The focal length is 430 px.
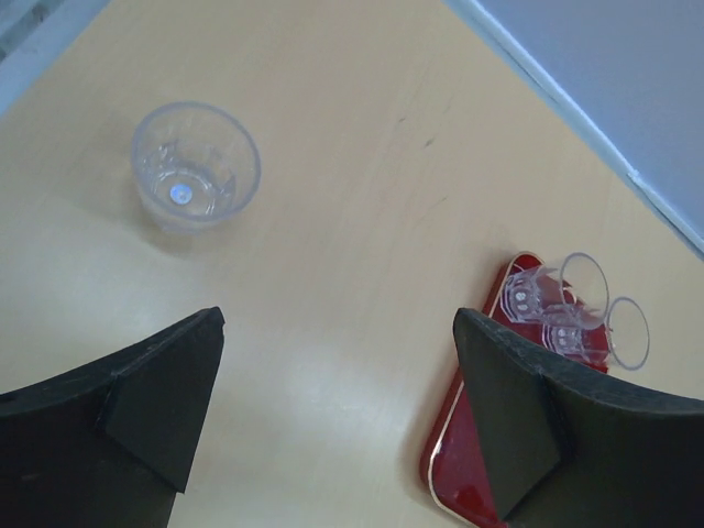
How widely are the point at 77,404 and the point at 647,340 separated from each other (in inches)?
22.94

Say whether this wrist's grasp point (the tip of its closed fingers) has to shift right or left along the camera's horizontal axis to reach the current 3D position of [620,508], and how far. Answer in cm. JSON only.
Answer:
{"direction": "right", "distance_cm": 4.6}

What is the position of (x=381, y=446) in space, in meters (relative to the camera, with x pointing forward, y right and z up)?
(0.319, 0.019, -0.131)

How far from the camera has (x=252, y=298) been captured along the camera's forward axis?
0.955ft

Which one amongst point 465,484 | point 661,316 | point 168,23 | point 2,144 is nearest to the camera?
point 2,144

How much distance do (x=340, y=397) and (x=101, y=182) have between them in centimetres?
21.0

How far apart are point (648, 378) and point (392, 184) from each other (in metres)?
0.394

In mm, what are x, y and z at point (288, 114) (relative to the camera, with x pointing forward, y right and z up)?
(328, -51, 119)

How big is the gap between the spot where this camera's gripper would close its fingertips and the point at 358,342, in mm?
179

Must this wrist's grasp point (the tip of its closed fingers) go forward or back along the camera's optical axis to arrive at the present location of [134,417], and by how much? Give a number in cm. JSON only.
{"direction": "back", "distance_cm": 5.8}

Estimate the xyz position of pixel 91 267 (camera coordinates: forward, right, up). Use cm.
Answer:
(24.9, -15.4, 0.1)

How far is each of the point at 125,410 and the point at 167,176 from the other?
222 millimetres

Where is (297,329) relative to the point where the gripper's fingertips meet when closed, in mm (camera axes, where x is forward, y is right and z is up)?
(154, -35, -25)

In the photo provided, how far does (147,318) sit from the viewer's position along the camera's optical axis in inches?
10.19

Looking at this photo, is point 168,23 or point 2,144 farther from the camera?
point 168,23

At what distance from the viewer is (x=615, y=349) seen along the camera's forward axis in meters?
0.477

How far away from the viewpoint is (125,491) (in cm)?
8.8

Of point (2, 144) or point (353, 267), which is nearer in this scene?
point (2, 144)

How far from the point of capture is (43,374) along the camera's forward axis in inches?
9.04

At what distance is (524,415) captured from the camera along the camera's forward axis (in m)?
0.094

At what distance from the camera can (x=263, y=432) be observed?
0.280 metres

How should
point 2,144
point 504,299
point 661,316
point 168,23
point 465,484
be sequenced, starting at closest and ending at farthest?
point 2,144 < point 168,23 < point 465,484 < point 504,299 < point 661,316

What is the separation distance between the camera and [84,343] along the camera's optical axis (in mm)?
241

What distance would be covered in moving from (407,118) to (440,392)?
0.240 meters

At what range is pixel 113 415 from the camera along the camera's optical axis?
0.083 metres

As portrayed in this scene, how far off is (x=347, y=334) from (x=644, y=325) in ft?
1.301

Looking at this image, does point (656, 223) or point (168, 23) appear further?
point (656, 223)
